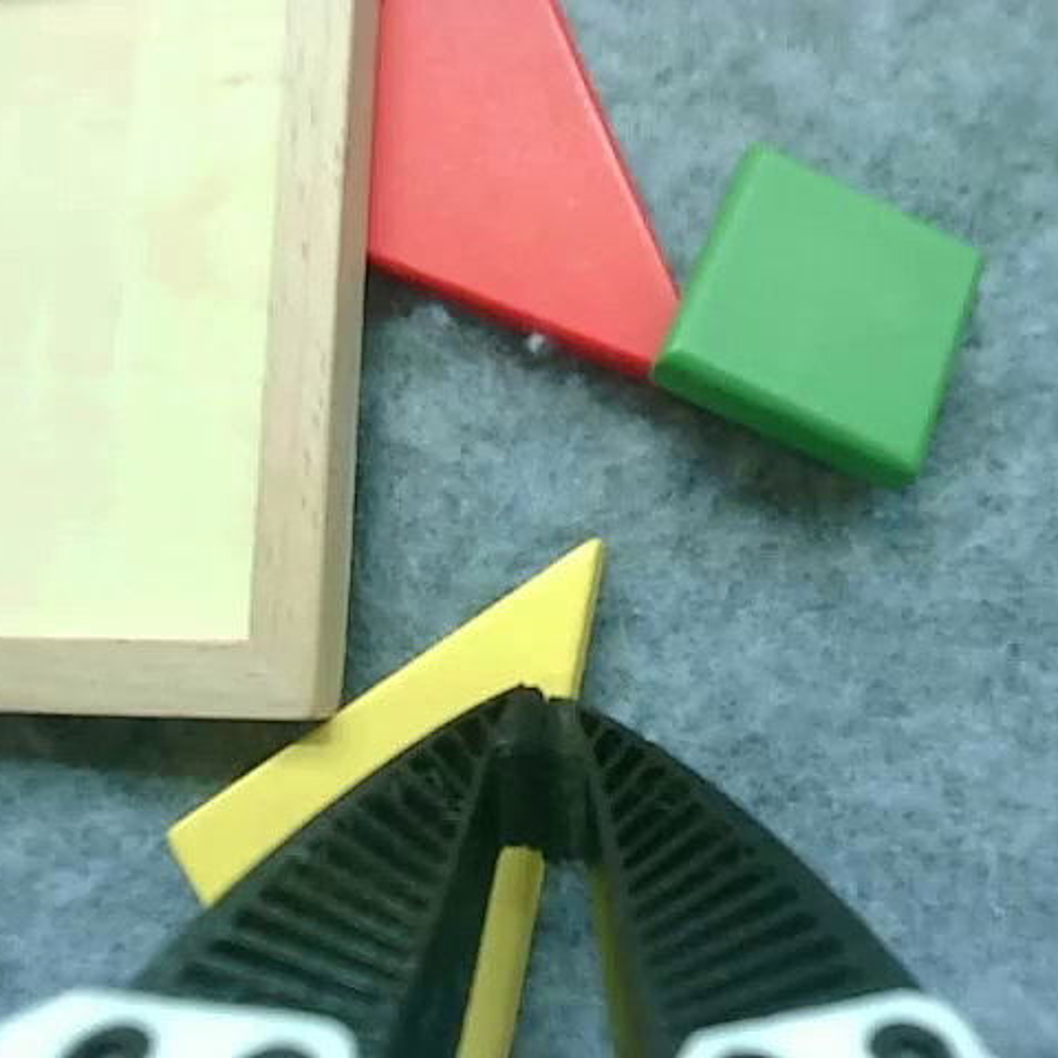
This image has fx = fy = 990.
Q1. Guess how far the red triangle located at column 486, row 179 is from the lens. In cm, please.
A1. 14.1 centimeters

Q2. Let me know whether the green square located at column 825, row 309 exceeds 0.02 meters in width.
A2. yes

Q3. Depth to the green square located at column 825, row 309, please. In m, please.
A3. 0.125 meters

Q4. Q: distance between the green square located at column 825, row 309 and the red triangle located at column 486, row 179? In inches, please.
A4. 2.0 inches

